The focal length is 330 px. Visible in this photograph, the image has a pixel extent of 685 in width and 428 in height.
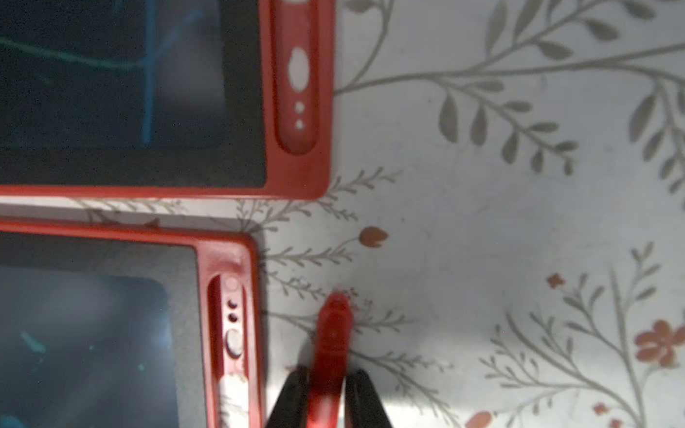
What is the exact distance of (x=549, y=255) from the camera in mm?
84

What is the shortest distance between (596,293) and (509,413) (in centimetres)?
4.0

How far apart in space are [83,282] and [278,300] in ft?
0.177

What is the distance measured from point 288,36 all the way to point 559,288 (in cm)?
8.8

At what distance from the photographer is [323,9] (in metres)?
0.069

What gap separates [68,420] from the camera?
10.1 cm

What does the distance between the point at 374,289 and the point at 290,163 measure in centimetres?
3.8

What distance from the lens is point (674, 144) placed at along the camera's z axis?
7.7 cm

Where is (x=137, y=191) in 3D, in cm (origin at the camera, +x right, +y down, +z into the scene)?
(-5.2, -0.5, 8.1)

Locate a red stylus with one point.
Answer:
[333, 335]

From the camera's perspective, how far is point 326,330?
90 millimetres

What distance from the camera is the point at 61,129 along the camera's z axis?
7.8 cm

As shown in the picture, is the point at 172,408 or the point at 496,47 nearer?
the point at 496,47

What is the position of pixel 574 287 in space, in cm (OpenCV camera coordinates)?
(5.9, 1.7, 8.6)

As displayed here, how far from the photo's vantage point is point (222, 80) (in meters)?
0.073

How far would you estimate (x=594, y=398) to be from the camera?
9.4 cm
